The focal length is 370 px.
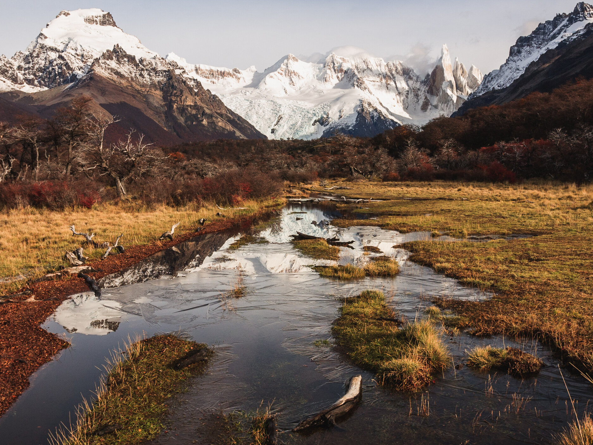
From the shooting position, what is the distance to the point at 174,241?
2223cm

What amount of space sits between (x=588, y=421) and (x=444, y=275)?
346 inches

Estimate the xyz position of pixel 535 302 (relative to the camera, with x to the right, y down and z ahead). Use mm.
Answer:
(6358, 2118, 9875)

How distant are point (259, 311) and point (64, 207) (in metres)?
27.8

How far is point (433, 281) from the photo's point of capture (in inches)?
509

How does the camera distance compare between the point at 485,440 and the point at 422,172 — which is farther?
the point at 422,172

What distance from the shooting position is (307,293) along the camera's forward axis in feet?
40.9

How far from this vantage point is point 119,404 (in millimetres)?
6522

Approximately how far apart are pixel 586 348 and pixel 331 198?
135 feet

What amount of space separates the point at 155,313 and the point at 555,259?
14079 mm

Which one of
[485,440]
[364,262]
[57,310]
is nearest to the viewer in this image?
[485,440]

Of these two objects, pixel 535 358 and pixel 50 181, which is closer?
pixel 535 358

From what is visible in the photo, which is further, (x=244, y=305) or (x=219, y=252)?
(x=219, y=252)

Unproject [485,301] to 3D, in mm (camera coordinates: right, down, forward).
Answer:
(5335, 2209, 10494)

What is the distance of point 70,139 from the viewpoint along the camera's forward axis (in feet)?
138

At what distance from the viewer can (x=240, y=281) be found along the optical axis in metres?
14.3

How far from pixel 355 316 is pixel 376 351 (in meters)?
2.04

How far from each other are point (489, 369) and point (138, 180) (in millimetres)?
39930

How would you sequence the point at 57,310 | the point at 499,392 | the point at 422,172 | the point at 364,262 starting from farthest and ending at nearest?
the point at 422,172, the point at 364,262, the point at 57,310, the point at 499,392

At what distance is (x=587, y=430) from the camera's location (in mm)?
4799

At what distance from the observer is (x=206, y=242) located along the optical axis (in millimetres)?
22223

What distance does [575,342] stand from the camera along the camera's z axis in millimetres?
7557

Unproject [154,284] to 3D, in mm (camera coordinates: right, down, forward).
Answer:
(-5255, 2311, 14076)
